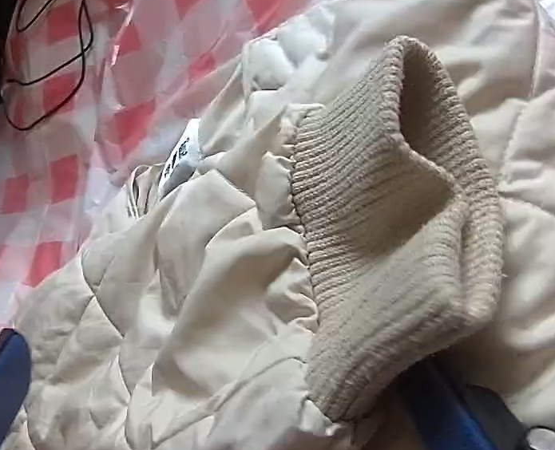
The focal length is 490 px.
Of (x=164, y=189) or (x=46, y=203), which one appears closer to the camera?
(x=164, y=189)

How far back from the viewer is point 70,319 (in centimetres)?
26.3

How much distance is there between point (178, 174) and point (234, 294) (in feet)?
0.708

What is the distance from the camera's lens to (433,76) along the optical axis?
0.371 feet

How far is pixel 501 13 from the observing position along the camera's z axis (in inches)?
5.57

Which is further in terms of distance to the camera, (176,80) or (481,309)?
(176,80)

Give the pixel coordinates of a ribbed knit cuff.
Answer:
(402,225)

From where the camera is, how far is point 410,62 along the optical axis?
11.4 cm

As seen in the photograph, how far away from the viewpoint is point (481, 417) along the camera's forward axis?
84 mm

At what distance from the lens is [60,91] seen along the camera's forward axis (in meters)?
0.600

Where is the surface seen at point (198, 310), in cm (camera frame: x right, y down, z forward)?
(-2.5, 2.8, 15.8)

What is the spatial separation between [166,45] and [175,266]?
13.85 inches

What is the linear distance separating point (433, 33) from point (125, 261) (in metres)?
0.177

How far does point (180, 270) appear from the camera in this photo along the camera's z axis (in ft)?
0.643

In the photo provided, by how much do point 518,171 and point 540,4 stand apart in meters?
0.087

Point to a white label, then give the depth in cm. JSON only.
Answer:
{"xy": [180, 158], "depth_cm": 34.8}

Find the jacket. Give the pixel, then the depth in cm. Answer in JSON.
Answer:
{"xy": [211, 335], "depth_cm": 15.5}

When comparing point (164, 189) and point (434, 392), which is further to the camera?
point (164, 189)

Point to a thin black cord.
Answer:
(85, 14)

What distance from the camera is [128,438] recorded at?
0.166m

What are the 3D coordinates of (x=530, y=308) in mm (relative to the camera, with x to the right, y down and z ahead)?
(59, 19, 102)
